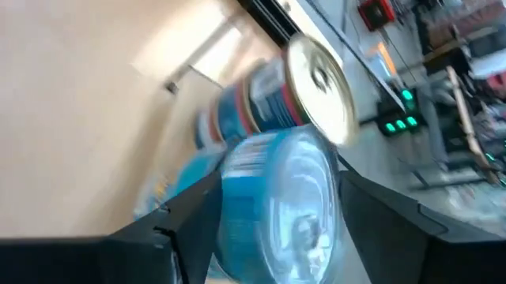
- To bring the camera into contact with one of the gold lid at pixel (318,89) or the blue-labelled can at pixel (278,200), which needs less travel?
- the blue-labelled can
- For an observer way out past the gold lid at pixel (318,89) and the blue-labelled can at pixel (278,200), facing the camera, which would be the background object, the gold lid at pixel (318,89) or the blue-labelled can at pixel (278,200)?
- the blue-labelled can
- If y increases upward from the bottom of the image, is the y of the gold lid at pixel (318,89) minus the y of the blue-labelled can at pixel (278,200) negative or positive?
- positive
